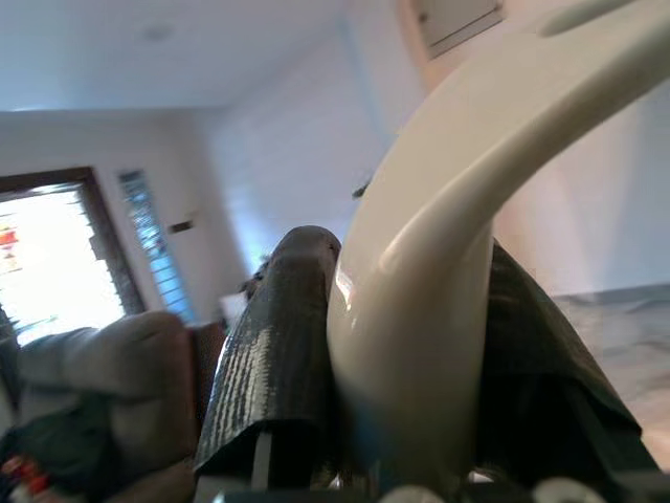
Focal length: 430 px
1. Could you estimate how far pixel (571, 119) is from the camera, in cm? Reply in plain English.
Pixel (571, 119) lies at roughly 6.3 centimeters from the camera.
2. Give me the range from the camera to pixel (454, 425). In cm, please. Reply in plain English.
Relative to the camera, pixel (454, 425) sits at a depth of 6.2 centimeters.
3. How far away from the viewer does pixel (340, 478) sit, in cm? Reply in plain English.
In camera coordinates, pixel (340, 478) has a depth of 6.8 centimeters.
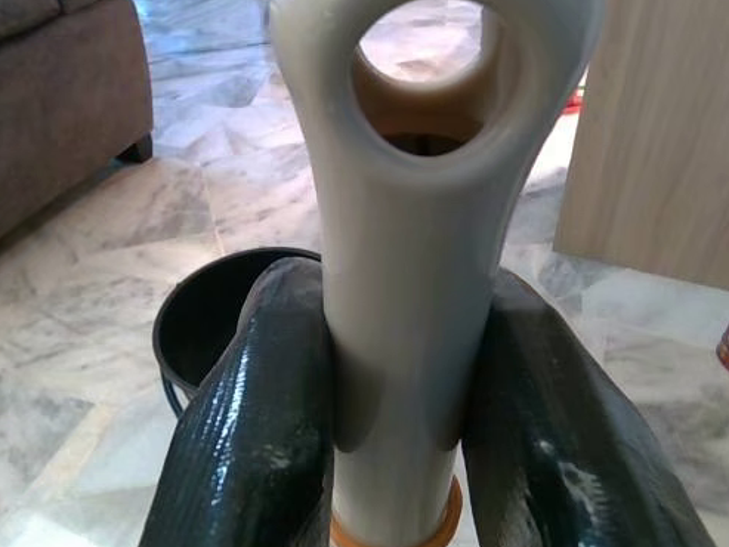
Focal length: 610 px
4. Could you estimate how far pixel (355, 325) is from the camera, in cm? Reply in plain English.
Pixel (355, 325) lies at roughly 7.1 centimeters from the camera.
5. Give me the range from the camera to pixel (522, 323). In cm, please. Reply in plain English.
Relative to the camera, pixel (522, 323) sits at a depth of 7.7 centimeters.
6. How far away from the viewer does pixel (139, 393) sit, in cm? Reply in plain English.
In camera coordinates, pixel (139, 393) has a depth of 108.5 centimeters.
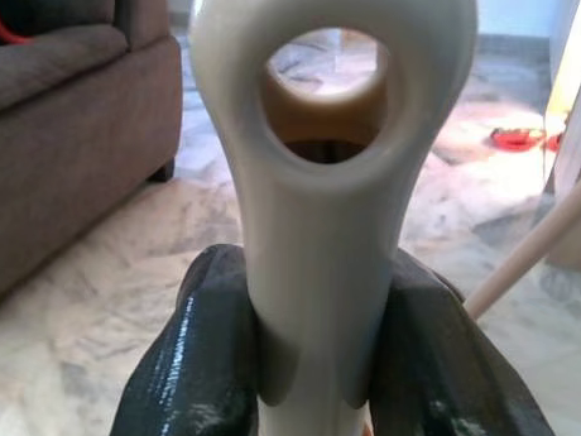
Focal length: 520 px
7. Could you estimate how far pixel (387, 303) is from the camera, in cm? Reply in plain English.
Pixel (387, 303) lies at roughly 8.0 centimeters from the camera.
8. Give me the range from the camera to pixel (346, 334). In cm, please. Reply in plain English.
Relative to the camera, pixel (346, 334) sits at a depth of 7.3 centimeters.
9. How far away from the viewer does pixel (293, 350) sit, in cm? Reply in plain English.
In camera coordinates, pixel (293, 350) has a depth of 7.3 centimeters.
